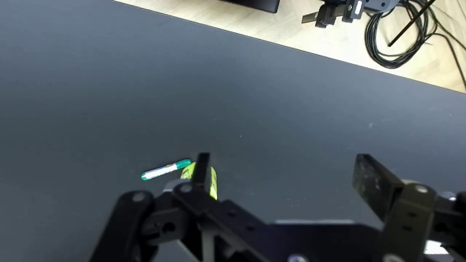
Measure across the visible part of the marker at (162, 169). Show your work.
Actual size ≈ 11.9 cm
Opposite edges: (141, 177), (190, 161)
Size in pixels = sqrt((190 - 141)^2 + (177 - 161)^2) = 52 px
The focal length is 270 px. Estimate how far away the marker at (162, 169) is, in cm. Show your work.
Depth = focal length * actual size / size in pixels = 270 * 11.9 / 52 = 61.8 cm
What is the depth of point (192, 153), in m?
0.62
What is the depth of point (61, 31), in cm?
52.1
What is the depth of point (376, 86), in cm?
59.8
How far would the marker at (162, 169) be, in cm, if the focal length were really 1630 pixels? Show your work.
Depth = focal length * actual size / size in pixels = 1630 * 11.9 / 52 = 373.0 cm
